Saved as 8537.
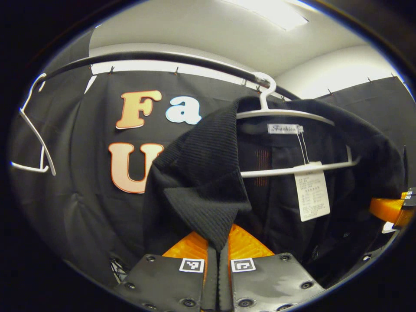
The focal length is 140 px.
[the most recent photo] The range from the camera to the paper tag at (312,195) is 153mm.
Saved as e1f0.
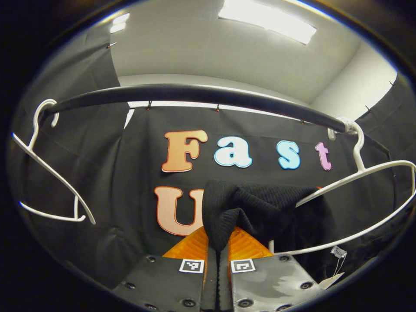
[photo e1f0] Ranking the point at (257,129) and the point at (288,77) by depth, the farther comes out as the point at (288,77).
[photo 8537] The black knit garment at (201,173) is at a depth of 159mm.
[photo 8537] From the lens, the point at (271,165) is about 183mm away.
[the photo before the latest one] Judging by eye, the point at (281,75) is 2210mm from the camera.
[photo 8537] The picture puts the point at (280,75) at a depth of 2247mm.
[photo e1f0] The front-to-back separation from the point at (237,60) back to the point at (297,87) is 371mm.
